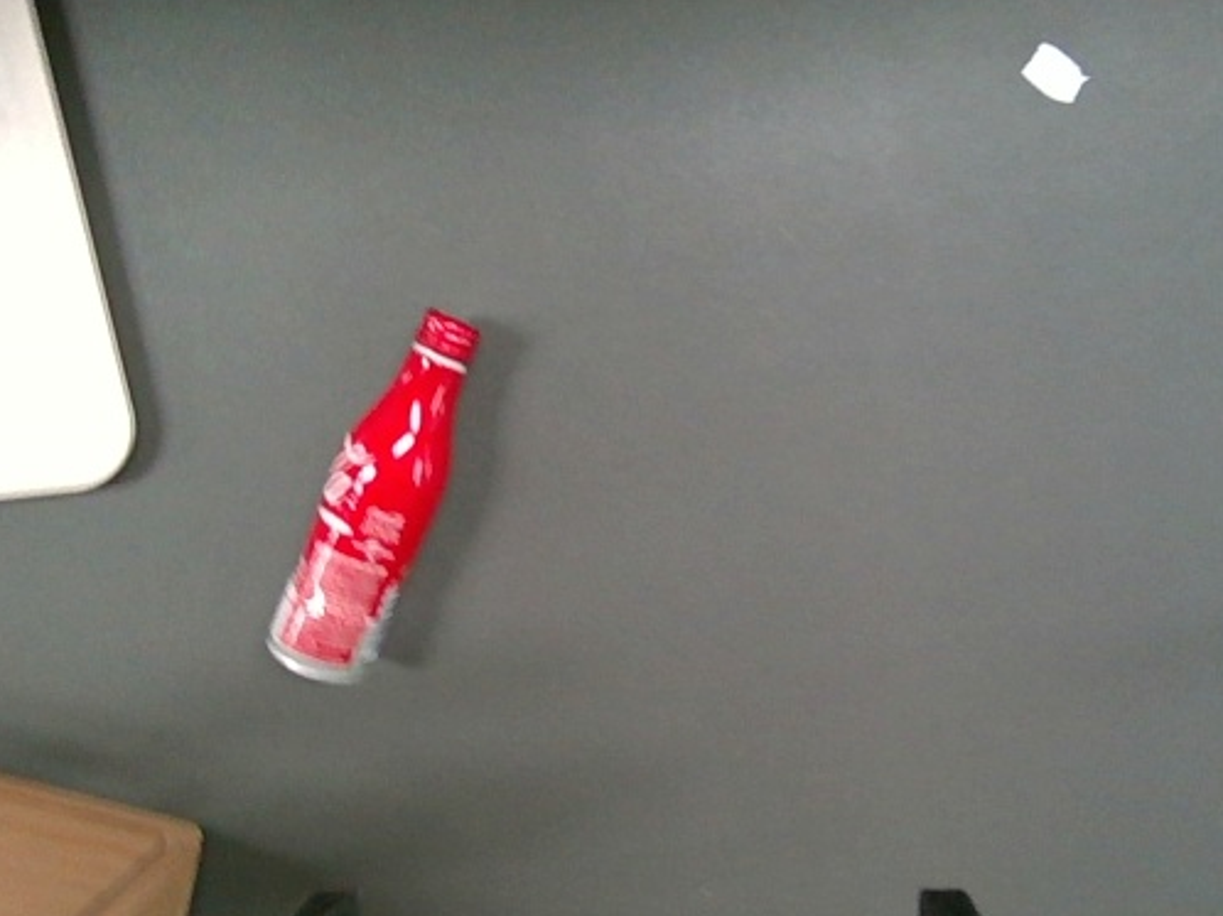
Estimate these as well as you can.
- length estimate for the bottle located at (386, 485): 19.1 cm
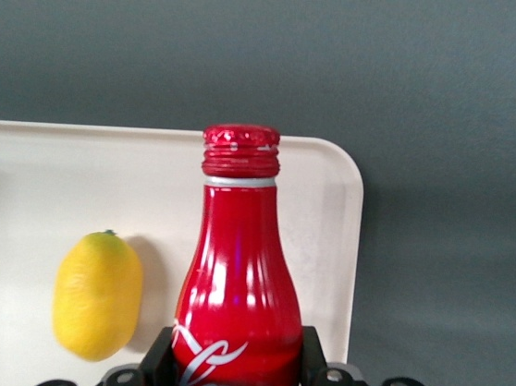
- length estimate for the yellow lemon located at (97, 297): 7.9 cm
